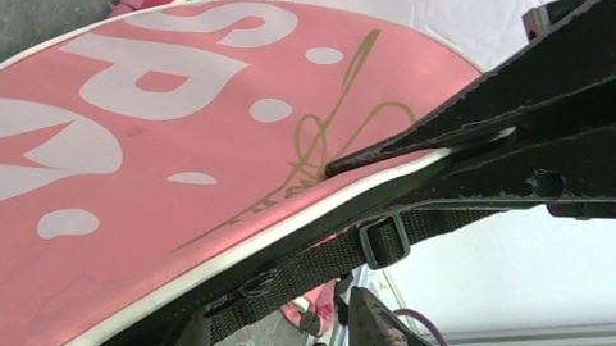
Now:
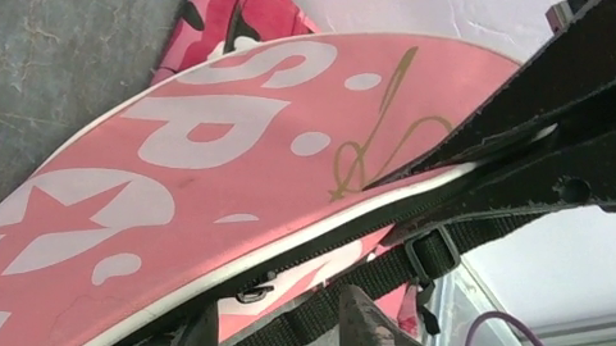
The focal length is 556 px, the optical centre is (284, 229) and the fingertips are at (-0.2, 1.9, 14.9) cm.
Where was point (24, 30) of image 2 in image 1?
out of view
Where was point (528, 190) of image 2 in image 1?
[501, 180]
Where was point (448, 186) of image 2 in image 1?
[426, 170]
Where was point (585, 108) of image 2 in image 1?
[567, 105]
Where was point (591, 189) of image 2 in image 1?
[566, 184]
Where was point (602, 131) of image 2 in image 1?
[588, 127]
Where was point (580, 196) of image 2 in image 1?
[554, 191]
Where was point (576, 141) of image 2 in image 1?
[559, 136]
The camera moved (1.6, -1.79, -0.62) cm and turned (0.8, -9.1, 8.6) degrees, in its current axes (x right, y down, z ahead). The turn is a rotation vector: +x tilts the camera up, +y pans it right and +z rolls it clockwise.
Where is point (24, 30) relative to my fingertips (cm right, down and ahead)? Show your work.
In image 1: out of view, so can't triangulate
Depth ≈ 32.5 cm
Right of the camera ≈ -15.3 cm
Down from the camera ≈ -11.8 cm
From the fingertips = (right, down, depth) - fingertips = (-15.3, -11.8, 32.5) - (-0.2, 1.9, 14.9) = (-15.1, -13.7, 17.6) cm
If I closed now, would that point be between the fingertips? no
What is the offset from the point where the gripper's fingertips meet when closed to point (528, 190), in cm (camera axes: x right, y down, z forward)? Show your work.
In image 1: (501, 180)
Lens distortion: small
Without the rotation = (501, 180) rotated by (-0.8, 9.1, -8.6) degrees = (599, 143)
Shift in x = 599 - 528 = 71 px
Pixels from centre = 599 - 284 = 315 px
Depth = (focal length * move right - pixels from centre * move ahead) / shift = (556 * 1.6 - 315 * (-0.62)) / 71 = (889.6 - (-195.3)) / 71 = 1084.9 / 71 = 15.3 cm
Right of the camera = (x - centre x) * depth / focal length = (528 - 284) * 15.3 / 556 = 6.7 cm
Down from the camera = (y - centre y) * depth / focal length = (190 - 229) * 15.3 / 556 = -1.1 cm
From the fingertips = (right, down, depth) - fingertips = (6.7, -1.1, 15.3) - (-0.2, 1.9, 14.9) = (6.9, -3.0, 0.4) cm
If I closed now, would that point be between the fingertips? no
